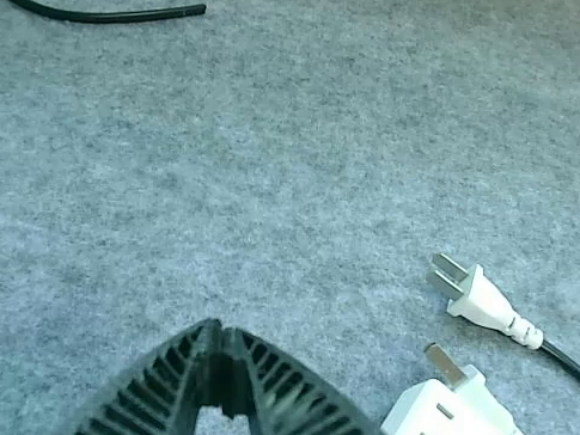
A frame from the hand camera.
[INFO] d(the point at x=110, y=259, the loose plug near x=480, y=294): 14.7 cm
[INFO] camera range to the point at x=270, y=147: 25.9 cm
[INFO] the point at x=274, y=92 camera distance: 28.1 cm
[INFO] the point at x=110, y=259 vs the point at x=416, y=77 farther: the point at x=416, y=77
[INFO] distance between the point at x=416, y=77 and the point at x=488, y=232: 10.8 cm
